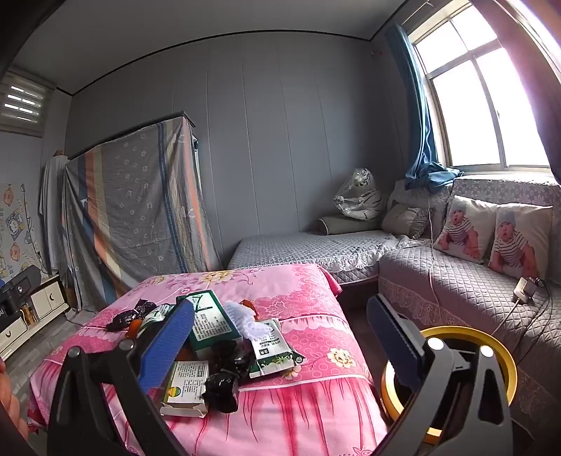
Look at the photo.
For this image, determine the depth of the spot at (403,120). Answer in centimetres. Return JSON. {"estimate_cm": 193.6}
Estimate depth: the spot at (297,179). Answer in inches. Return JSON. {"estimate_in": 82.4}
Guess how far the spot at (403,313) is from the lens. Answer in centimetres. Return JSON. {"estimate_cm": 93.5}
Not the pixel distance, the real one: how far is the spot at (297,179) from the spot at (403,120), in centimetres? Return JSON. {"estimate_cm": 148.8}
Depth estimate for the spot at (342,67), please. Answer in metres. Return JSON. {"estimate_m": 1.890}
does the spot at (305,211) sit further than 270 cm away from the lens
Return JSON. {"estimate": false}
